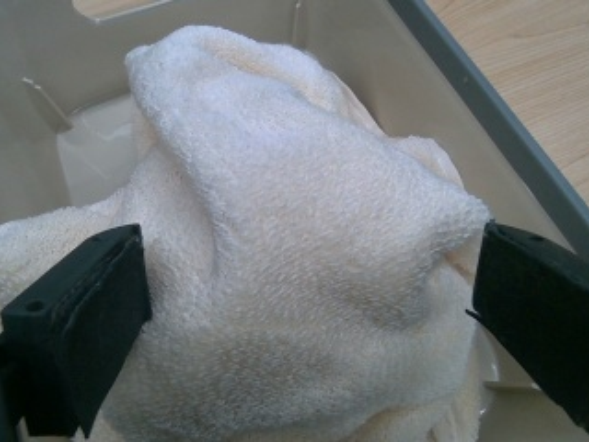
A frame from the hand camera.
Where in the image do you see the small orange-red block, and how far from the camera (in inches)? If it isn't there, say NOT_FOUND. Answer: NOT_FOUND
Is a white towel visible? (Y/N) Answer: Y
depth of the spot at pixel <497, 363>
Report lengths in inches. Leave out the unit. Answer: 7.6
